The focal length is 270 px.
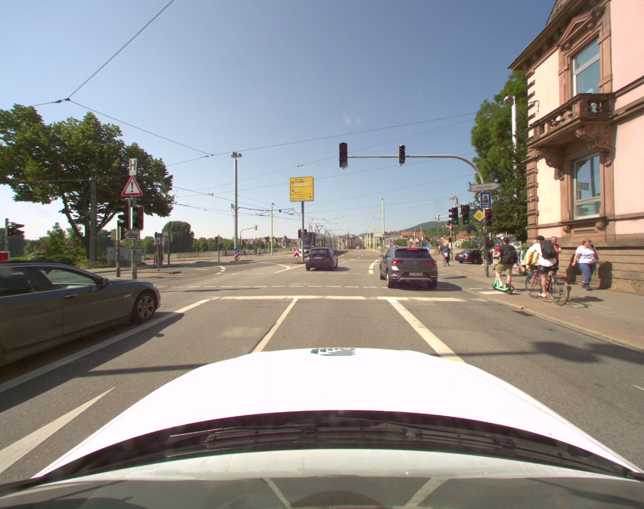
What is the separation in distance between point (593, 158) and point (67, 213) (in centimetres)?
3714

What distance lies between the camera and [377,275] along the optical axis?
14271mm

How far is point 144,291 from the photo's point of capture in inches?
239

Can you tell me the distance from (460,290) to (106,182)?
3161cm

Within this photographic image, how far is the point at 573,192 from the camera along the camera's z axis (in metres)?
10.1

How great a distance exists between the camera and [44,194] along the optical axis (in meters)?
26.6

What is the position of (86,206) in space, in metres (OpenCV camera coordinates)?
(-22.51, -4.57, 26.53)

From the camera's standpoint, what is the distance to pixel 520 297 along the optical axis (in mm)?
7757

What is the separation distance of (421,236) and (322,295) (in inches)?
1548

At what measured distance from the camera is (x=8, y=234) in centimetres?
1550

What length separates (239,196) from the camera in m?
33.4

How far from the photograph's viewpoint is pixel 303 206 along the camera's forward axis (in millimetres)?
26368

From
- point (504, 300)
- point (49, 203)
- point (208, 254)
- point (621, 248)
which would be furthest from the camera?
point (208, 254)

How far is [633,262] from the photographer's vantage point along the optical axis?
7998 millimetres

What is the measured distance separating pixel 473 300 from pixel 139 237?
11371 mm

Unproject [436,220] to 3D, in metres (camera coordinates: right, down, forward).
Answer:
(15.60, -4.60, 36.74)

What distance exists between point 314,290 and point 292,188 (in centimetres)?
1853

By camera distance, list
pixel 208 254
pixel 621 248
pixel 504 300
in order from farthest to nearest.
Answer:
1. pixel 208 254
2. pixel 621 248
3. pixel 504 300

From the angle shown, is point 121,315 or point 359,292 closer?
point 121,315

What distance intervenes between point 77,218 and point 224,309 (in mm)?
29392

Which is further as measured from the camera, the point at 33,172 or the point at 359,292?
the point at 33,172

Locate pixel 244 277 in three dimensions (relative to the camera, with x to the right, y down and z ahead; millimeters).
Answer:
(-3999, 1150, 14219)

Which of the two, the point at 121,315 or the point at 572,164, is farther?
the point at 572,164
